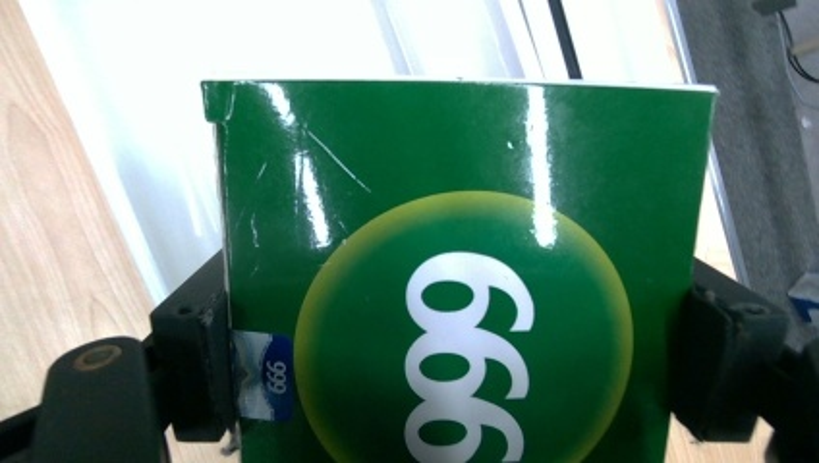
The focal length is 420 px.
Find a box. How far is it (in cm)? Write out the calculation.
Pixel: (464, 240)
Opposite edges: (228, 271), (690, 271)
Size in the image = 690 - 228 = 462 px
Actual size ≈ 7.8 cm
Distance = focal length × actual size / size in the image = 420 × 7.8 / 462 = 7.1 cm
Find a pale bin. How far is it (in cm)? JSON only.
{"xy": [136, 87], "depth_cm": 26.1}
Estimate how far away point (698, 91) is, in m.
0.064
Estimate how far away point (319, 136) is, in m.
0.065
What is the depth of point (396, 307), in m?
0.070
